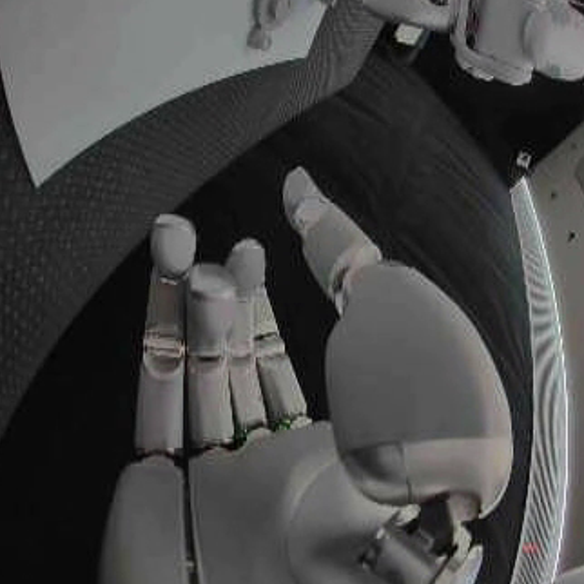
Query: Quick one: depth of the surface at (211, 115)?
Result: The depth is 245 mm.
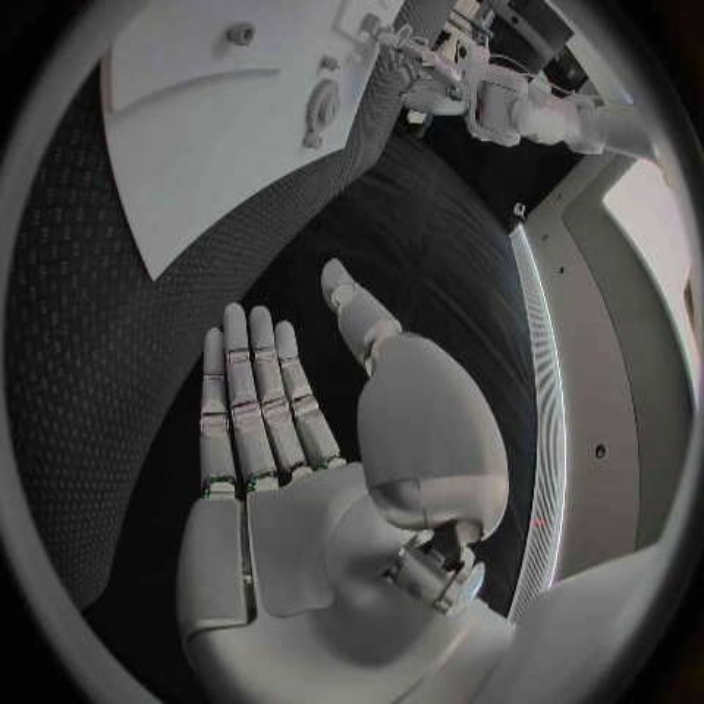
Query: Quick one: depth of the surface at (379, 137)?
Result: The depth is 474 mm.
